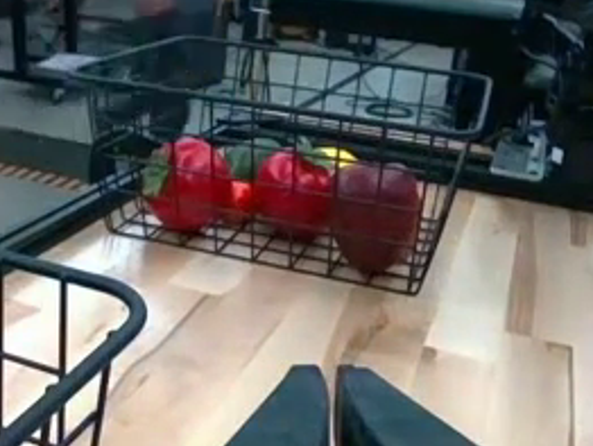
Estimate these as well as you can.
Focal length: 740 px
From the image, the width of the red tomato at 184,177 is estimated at 6.6 cm.
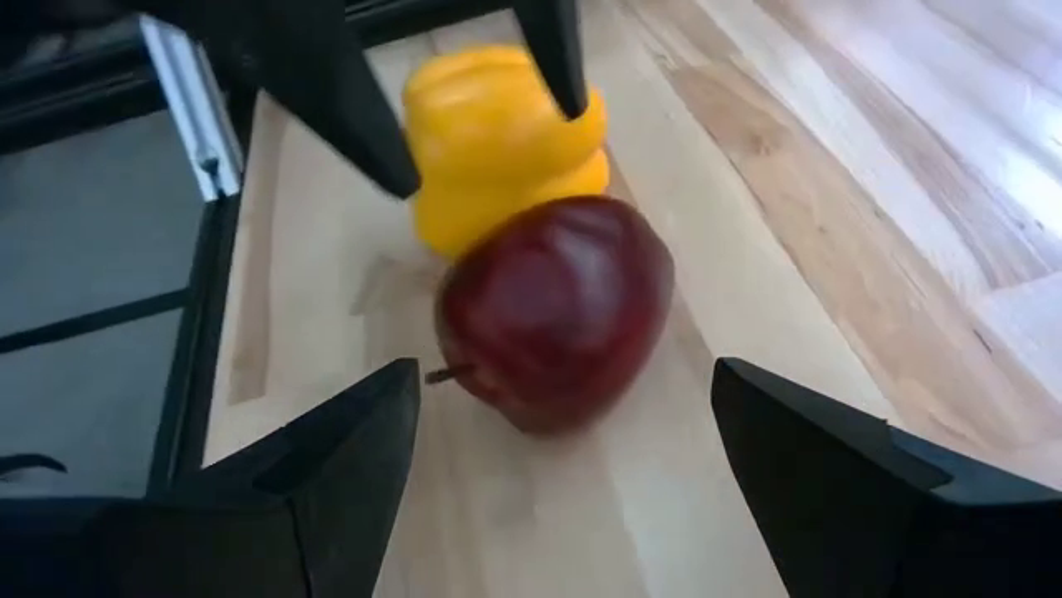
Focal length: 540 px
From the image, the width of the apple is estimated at 5.8 cm.
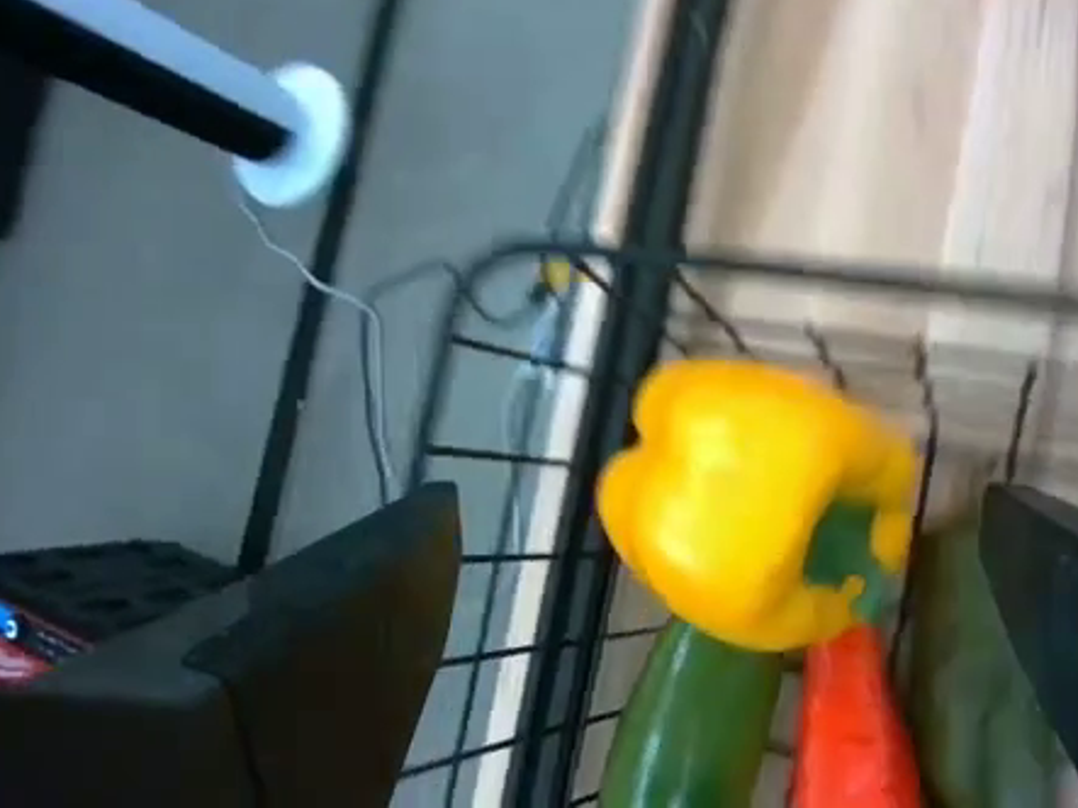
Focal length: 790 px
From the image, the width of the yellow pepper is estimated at 8.1 cm.
